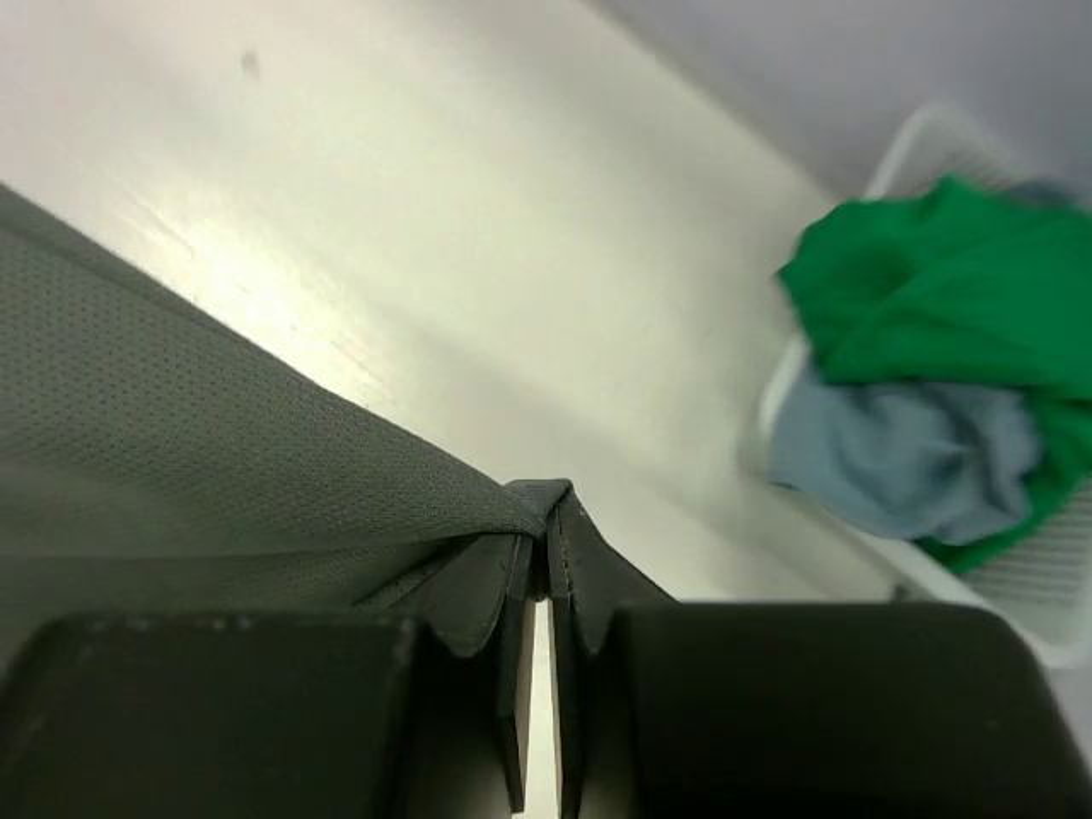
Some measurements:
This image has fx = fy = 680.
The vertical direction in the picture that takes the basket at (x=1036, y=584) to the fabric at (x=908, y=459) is up.
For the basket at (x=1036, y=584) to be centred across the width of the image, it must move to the left.
